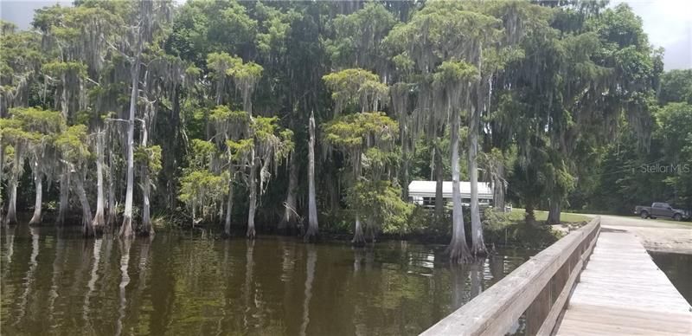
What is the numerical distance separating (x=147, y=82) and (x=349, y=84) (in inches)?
465

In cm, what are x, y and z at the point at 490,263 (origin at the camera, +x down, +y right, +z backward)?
(383, 577, -2012)

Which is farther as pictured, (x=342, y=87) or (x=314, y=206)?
(x=314, y=206)

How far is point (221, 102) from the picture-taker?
28.1 m

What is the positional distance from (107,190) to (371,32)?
59.9 feet

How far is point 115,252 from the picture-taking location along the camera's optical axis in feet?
65.6

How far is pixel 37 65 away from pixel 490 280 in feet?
88.5

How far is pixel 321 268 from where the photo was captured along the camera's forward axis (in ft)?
59.3

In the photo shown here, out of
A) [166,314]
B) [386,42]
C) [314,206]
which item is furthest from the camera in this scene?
[314,206]

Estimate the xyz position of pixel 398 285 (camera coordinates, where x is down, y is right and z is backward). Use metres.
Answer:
(3.55, 1.59, -15.22)

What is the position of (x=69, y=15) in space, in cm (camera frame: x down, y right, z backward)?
(-707, -1279, -2323)

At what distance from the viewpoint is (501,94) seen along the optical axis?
2367 centimetres

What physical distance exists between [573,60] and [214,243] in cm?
1908

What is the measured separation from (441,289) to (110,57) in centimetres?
2284

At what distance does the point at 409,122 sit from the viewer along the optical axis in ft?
72.0

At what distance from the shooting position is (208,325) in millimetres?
10047

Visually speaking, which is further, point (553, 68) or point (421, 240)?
point (421, 240)

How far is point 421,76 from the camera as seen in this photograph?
20391mm

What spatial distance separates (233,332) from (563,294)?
6.37m

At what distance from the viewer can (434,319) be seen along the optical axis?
11.2 m

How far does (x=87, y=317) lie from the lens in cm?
1023

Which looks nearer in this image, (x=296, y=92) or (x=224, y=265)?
(x=224, y=265)

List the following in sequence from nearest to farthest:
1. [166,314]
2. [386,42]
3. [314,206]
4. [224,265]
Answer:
[166,314] → [224,265] → [386,42] → [314,206]
